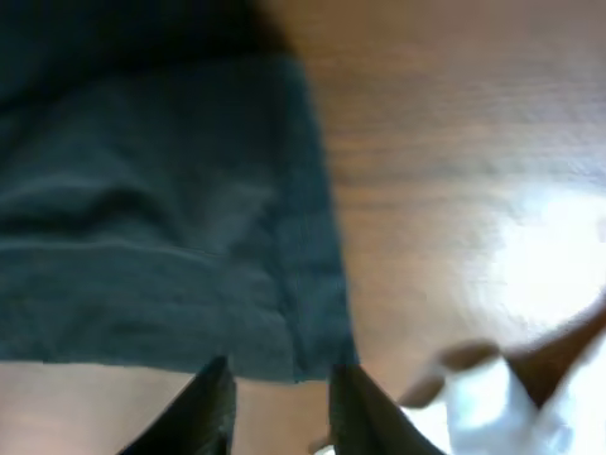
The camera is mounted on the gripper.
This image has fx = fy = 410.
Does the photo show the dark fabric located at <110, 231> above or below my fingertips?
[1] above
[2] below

1

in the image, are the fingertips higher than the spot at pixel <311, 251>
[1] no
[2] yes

1

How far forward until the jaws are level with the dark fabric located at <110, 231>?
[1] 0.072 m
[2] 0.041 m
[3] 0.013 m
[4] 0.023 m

1

